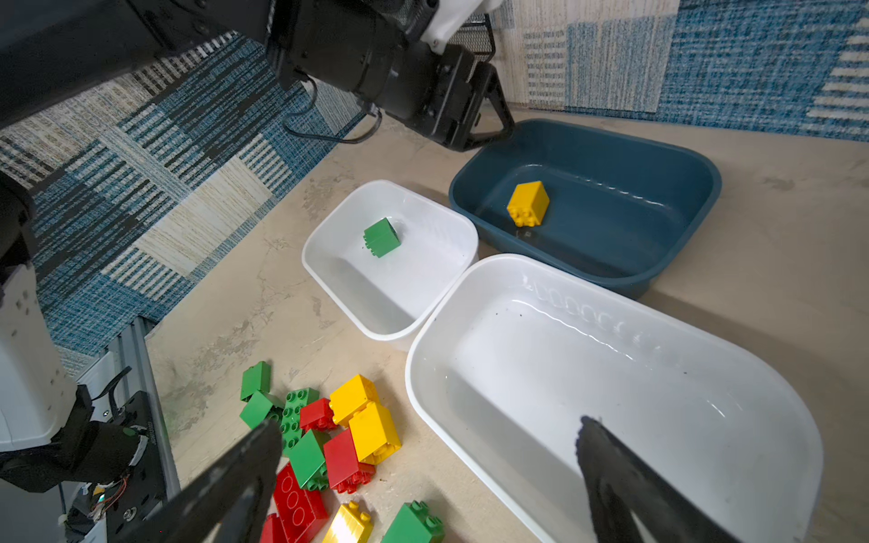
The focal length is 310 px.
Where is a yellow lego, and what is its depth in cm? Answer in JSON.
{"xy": [529, 202], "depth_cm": 36.6}
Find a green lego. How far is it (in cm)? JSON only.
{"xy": [414, 515], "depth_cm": 24.4}
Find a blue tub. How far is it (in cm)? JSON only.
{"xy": [632, 191], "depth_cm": 34.9}
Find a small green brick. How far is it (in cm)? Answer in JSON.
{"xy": [258, 374], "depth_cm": 41.0}
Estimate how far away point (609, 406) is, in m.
0.258
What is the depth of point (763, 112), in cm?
35.2
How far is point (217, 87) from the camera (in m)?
0.591
